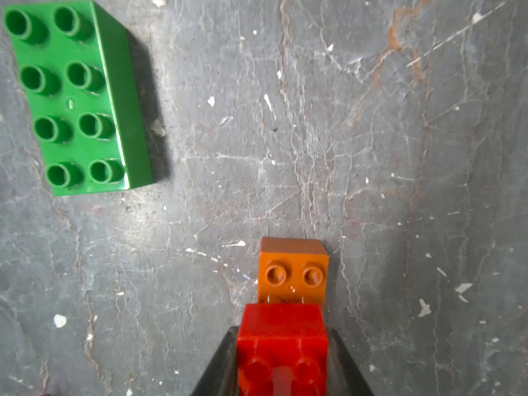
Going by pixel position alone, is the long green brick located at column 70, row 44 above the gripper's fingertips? yes
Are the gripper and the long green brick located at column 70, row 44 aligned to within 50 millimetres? no
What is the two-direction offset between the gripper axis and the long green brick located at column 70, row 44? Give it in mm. left: 79 millimetres, up: 99 millimetres
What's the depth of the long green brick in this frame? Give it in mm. ~85 millimetres
